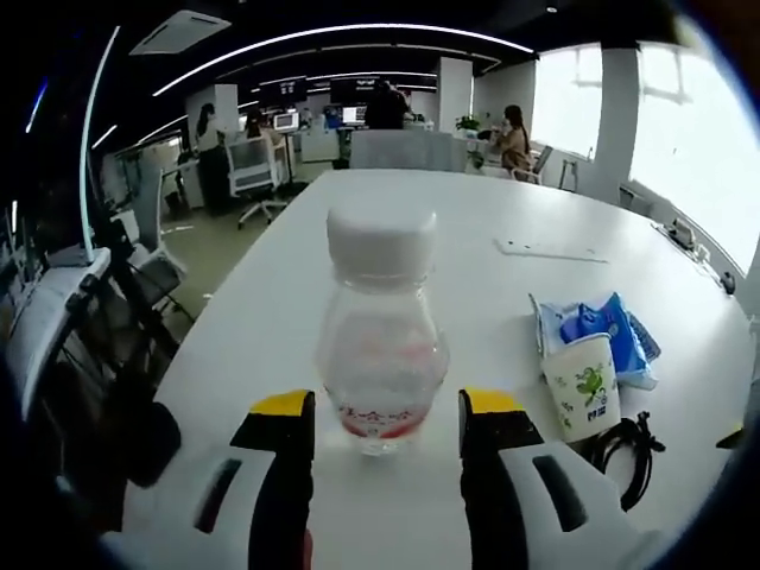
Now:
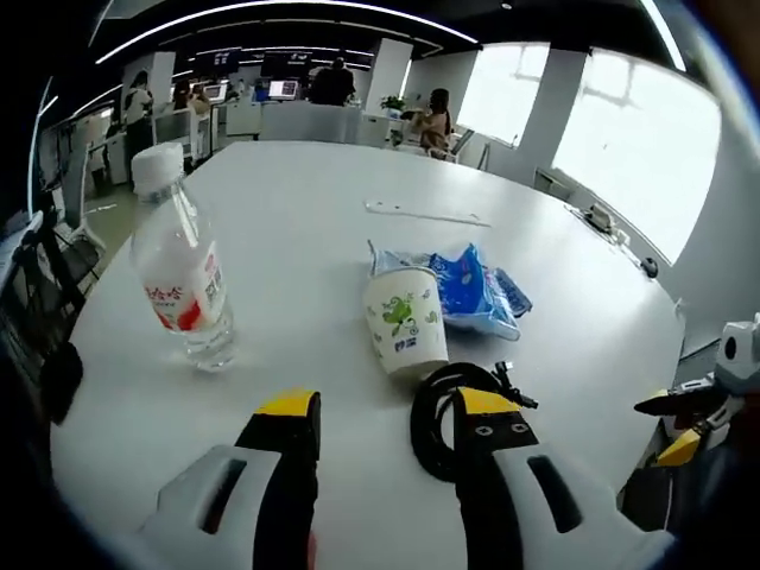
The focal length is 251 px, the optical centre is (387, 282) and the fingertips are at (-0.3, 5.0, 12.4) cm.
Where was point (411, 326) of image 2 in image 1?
[602, 395]
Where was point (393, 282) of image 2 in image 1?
[584, 352]
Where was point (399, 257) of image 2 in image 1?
[554, 309]
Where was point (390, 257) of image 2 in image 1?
[547, 310]
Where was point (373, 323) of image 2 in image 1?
[561, 393]
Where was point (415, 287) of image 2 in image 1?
[603, 357]
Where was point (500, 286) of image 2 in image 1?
[634, 333]
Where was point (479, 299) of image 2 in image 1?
[629, 353]
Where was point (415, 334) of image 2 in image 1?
[604, 402]
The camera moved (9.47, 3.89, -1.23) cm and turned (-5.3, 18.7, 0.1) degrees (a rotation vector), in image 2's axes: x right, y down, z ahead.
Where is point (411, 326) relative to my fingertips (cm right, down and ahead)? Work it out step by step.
Same point in image 1: (602, 395)
Lens distortion: too large to triangulate
Depth by eye ≈ 18.7 cm
Right of the camera = (x - centre x) * depth / focal length = (411 - 387) * 18.7 / 251 = 1.8 cm
Down from the camera = (y - centre y) * depth / focal length = (326 - 282) * 18.7 / 251 = 3.3 cm
From the fingertips = (right, down, depth) - fingertips = (1.8, 3.3, 18.7) - (-0.3, 5.0, 12.4) = (2.1, -1.7, 6.3) cm
Between the fingers? no
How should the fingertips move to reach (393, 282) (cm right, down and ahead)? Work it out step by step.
Same point in image 1: (584, 352)
Lens distortion: too large to triangulate
Depth by eye ≈ 20.7 cm
Right of the camera = (x - centre x) * depth / focal length = (393 - 387) * 20.7 / 251 = 0.5 cm
Down from the camera = (y - centre y) * depth / focal length = (282 - 282) * 20.7 / 251 = 0.0 cm
From the fingertips = (right, down, depth) - fingertips = (0.5, 0.0, 20.7) - (-0.3, 5.0, 12.4) = (0.8, -5.0, 8.3) cm
Between the fingers? no
